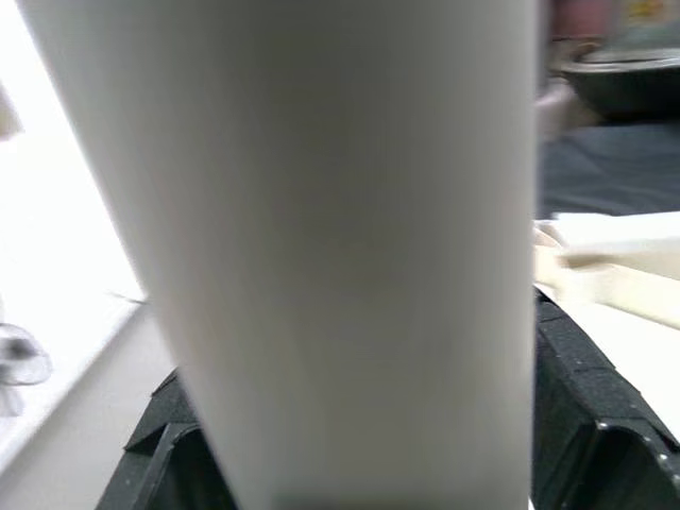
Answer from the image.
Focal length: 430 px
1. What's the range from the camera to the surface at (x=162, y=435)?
Around 61 mm.
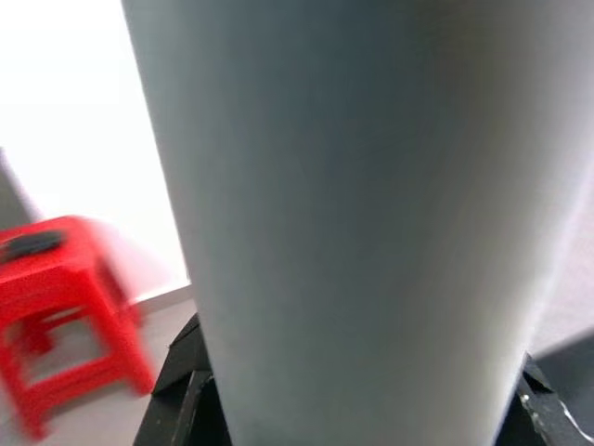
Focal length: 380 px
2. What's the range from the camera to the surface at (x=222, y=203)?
Around 43 mm.
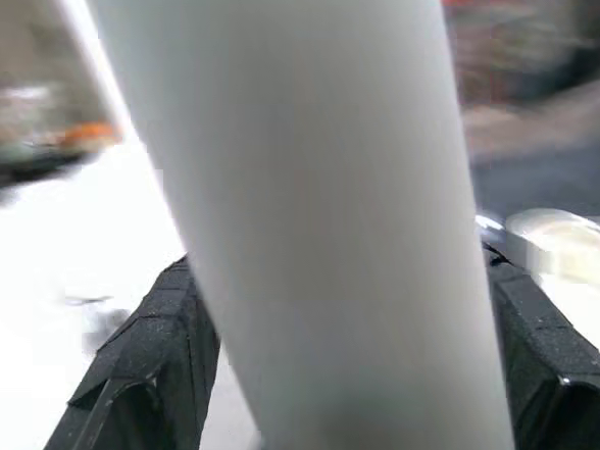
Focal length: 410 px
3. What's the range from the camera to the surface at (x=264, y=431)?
Around 65 mm.
